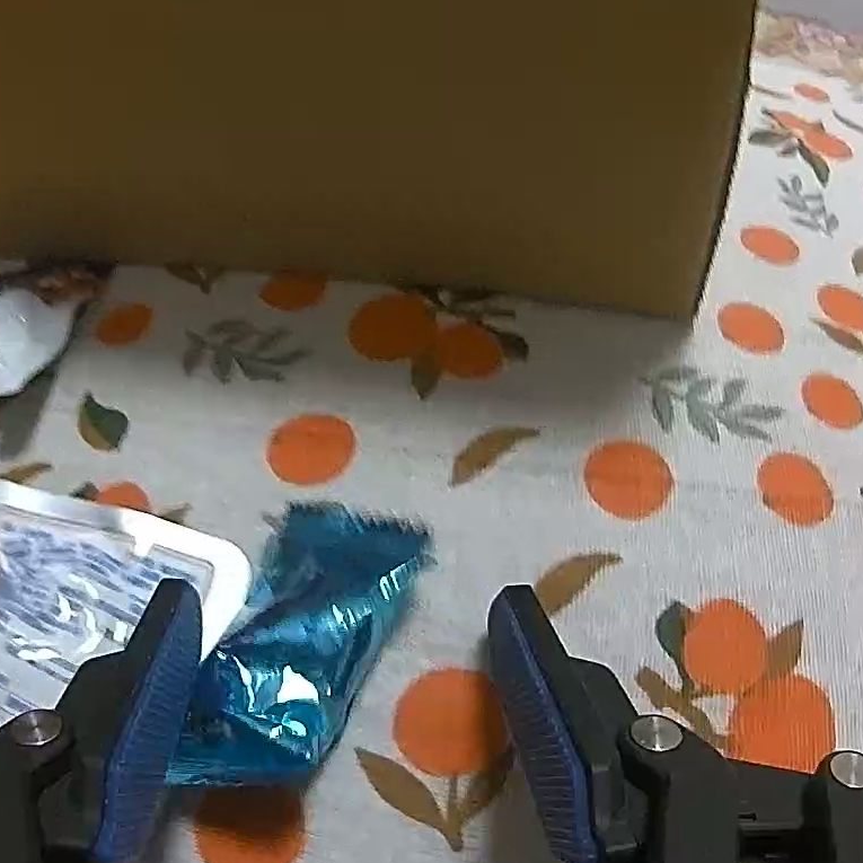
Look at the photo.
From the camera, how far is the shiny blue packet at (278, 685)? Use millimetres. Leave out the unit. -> 111
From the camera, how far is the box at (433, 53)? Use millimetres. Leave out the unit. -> 136
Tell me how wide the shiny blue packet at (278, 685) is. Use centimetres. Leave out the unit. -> 2.5
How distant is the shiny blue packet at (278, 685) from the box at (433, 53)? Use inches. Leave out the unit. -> 5.2
